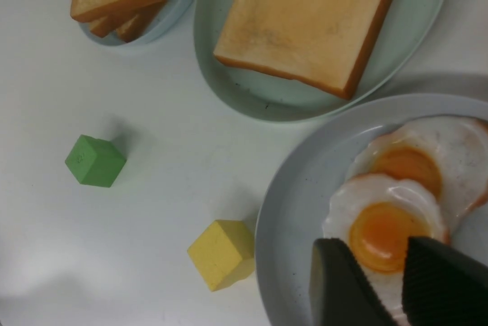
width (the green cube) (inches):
1.9
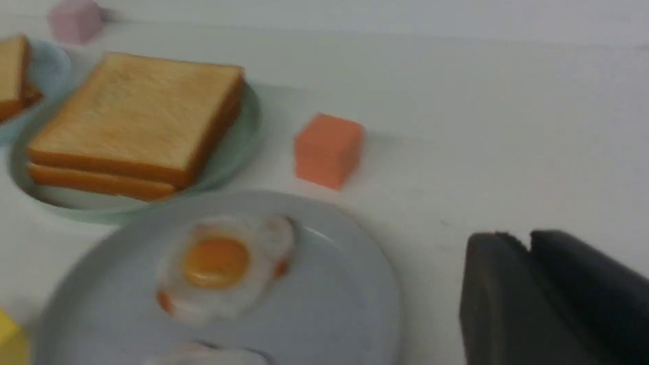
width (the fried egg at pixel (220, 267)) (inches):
3.4
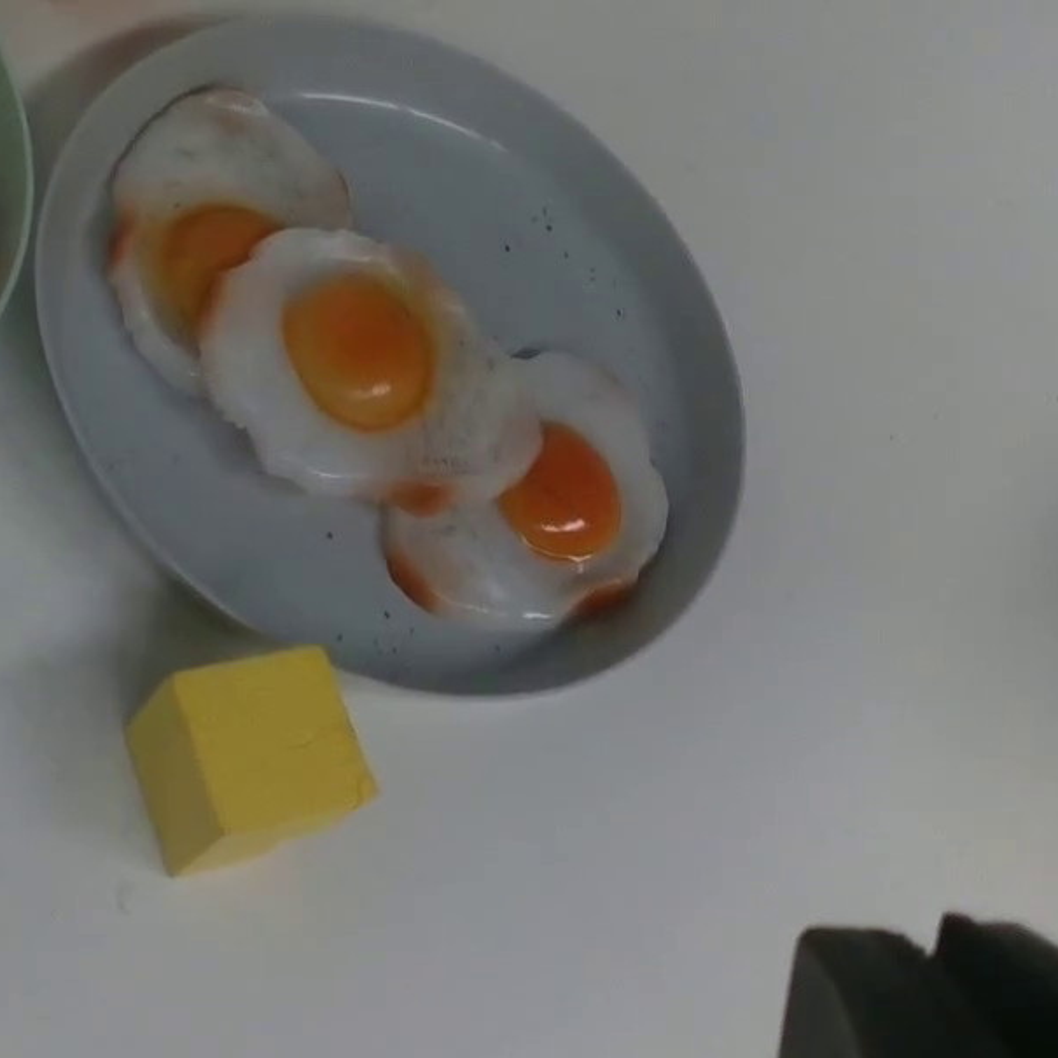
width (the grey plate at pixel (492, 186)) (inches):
7.3
